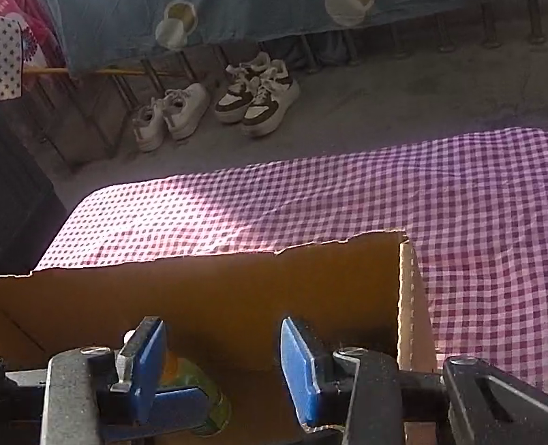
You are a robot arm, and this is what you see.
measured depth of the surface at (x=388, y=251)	21.2cm.
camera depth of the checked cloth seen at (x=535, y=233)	30.2cm.
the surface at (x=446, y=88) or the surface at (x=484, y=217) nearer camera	The surface at (x=484, y=217).
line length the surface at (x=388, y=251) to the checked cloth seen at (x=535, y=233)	15.2cm.
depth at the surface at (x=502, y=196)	33.4cm.
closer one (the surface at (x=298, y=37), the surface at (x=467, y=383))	The surface at (x=467, y=383).
